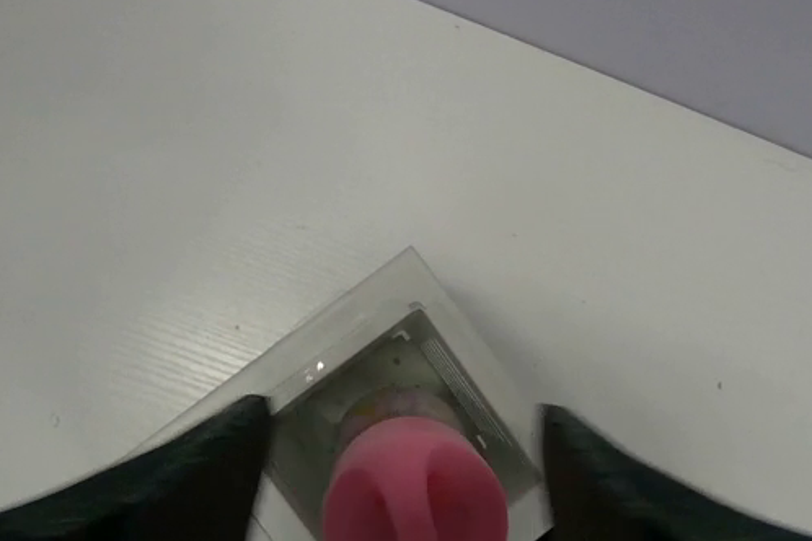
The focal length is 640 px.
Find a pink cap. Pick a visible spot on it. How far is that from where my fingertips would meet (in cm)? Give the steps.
Where the fingertips would meet: pixel (401, 415), depth ≈ 14.9 cm
Pink cap: pixel (414, 512), depth ≈ 16.7 cm
Forward = object depth - fingertip depth = 16.7 - 14.9 = 1.8 cm
Right of the fingertips ≈ 0.3 cm
Down from the fingertips ≈ 2.7 cm
Total distance = √(forward² + right² + down²) = √(1.8² + 0.3² + 2.7²) = 3.3 cm
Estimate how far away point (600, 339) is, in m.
0.359
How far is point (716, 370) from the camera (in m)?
0.365
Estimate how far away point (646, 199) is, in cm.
36.6
